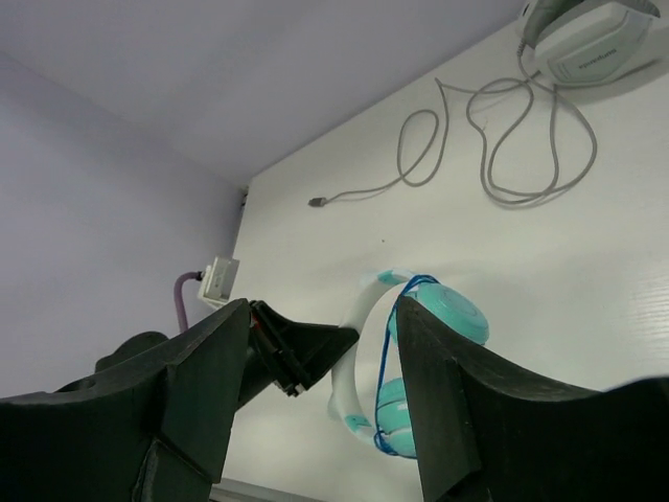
Comparing the point at (602, 101) with the point at (210, 56), the nearer to the camera is the point at (602, 101).
The depth of the point at (412, 182) is 659 millimeters.
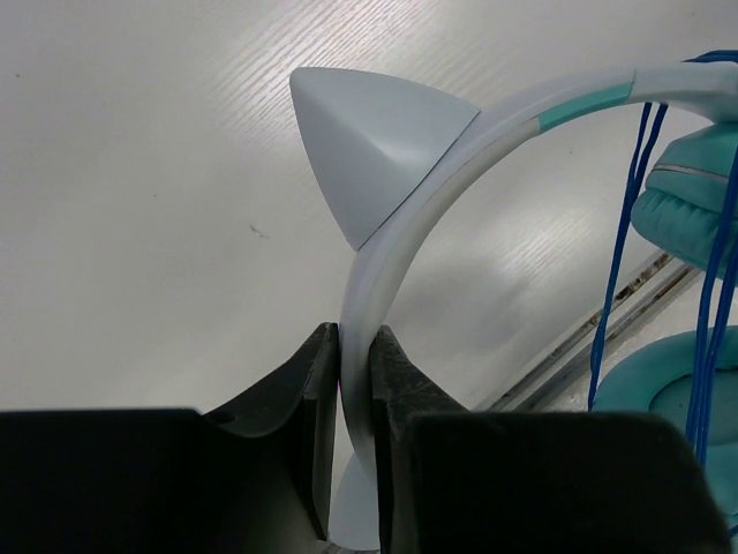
Comparing the point at (311, 392) with the point at (144, 119), the nearer to the camera is the point at (311, 392).
The depth of the point at (81, 174) is 268 millimeters.
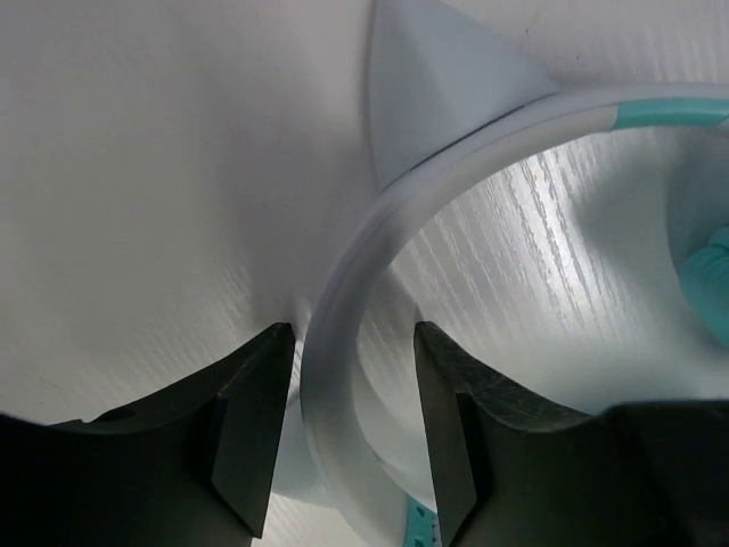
Comparing the point at (103, 367) with the point at (73, 470), the nearer to the camera is the point at (73, 470).
The depth of the point at (474, 251) is 139 millimeters.
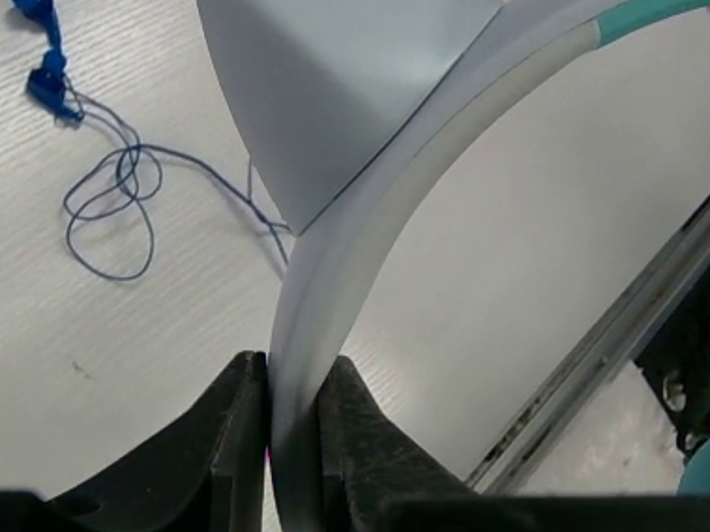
Comparing the point at (334, 96) with the point at (92, 40), the nearer to the camera is the point at (334, 96).
The depth of the point at (493, 283) is 472 millimeters.
